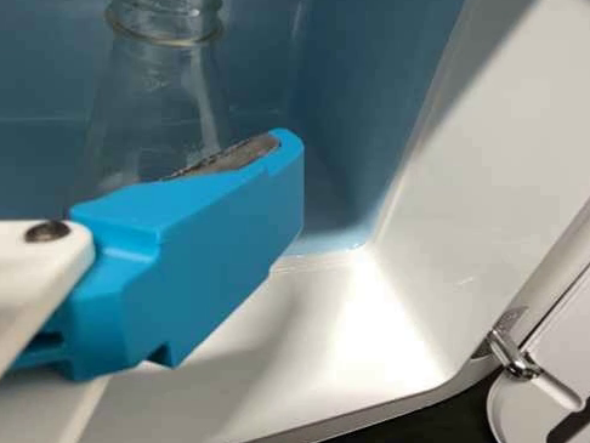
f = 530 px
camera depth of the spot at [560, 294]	19 cm
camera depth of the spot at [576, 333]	18 cm
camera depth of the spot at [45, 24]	26 cm
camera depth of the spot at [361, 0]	25 cm
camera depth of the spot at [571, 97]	16 cm
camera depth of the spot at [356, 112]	27 cm
